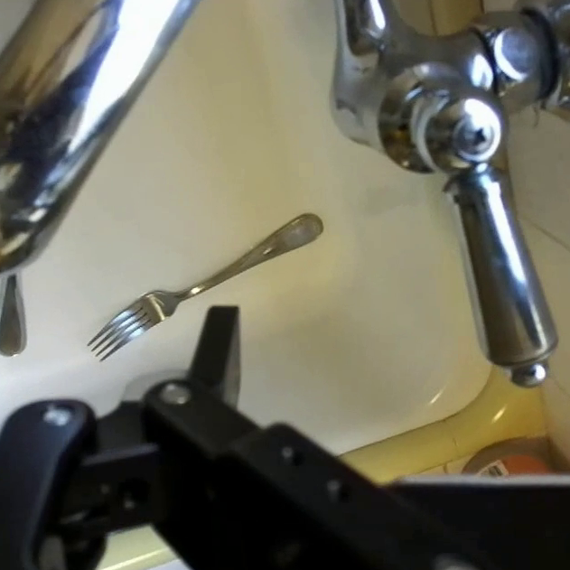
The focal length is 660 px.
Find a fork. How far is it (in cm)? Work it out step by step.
Position in the image: (248, 260)
Edges: (88, 347), (318, 216)
Size in pixels = sqrt((318 - 88)^2 + (347 - 216)^2) = 265 px
Actual size ≈ 22.1 cm
Distance = focal length * actual size / size in pixels = 660 * 22.1 / 265 = 55.0 cm
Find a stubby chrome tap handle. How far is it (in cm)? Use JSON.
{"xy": [505, 279], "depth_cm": 16.0}
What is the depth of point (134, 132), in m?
0.50
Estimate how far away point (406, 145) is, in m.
0.17
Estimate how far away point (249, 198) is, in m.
0.54
